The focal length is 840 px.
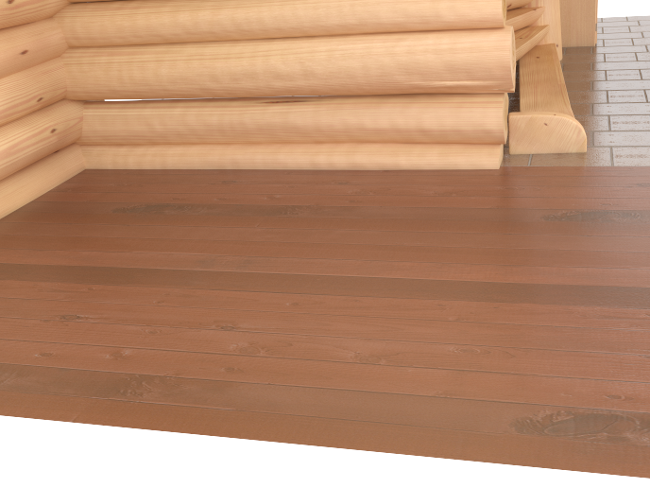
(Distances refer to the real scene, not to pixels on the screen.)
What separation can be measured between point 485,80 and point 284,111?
4.56 ft

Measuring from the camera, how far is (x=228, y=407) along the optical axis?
124 inches

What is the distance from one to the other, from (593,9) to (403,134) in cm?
434

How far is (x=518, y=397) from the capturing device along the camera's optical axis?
3.02 meters

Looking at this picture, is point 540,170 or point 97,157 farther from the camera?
point 97,157

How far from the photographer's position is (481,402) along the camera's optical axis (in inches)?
119

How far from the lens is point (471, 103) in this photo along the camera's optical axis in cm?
537

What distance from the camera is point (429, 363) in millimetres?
3288

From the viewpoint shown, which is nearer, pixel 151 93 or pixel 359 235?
pixel 359 235

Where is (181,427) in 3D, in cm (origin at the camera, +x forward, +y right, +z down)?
(305, -51, 66)

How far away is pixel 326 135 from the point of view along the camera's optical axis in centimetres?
570

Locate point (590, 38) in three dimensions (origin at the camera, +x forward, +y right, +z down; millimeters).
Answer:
(8867, 2845, -2205)

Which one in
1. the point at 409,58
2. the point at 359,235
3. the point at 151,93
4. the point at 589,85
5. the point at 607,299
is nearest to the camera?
the point at 607,299

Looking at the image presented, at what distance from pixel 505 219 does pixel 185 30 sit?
2.59 metres

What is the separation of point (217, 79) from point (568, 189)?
8.05ft

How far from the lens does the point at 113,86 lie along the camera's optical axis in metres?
5.98

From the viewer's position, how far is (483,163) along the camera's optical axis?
5.41 m

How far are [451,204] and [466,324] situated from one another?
1.46 metres

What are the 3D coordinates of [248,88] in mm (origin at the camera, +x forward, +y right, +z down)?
(5711, -525, -1061)

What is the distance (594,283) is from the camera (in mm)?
3782

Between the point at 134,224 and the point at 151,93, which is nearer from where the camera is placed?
the point at 134,224

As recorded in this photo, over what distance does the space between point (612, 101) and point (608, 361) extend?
4.06 m

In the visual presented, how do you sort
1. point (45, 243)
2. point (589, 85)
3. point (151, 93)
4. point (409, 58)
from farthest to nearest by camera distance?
point (589, 85) → point (151, 93) → point (409, 58) → point (45, 243)
